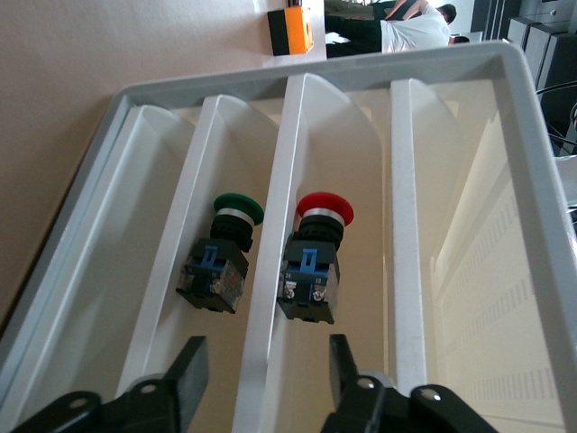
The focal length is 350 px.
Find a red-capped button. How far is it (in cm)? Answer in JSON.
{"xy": [325, 200], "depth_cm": 22.0}
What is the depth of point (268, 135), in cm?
28.2
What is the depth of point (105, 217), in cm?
24.0
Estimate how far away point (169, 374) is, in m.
0.123
